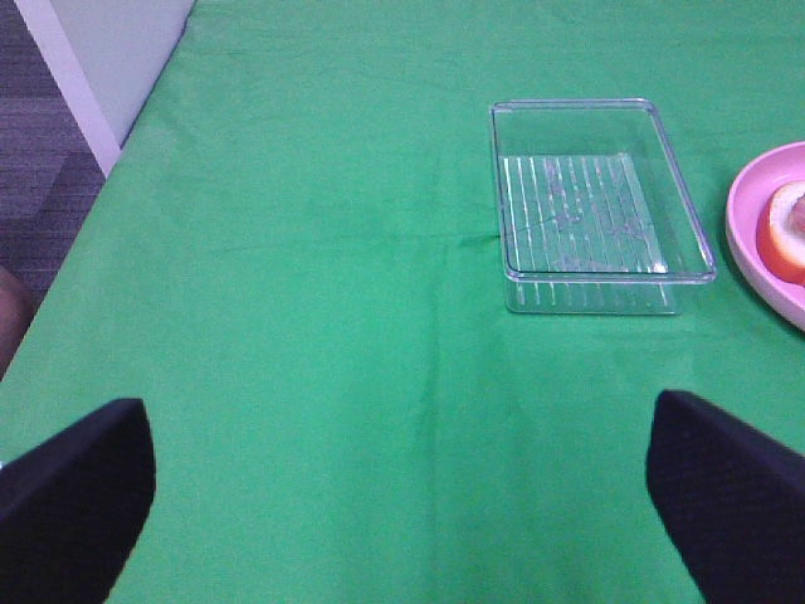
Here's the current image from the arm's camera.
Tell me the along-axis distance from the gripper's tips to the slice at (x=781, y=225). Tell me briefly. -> 33.2 cm in the pointing direction.
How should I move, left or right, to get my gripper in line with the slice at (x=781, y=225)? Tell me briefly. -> Right, judging by the image.
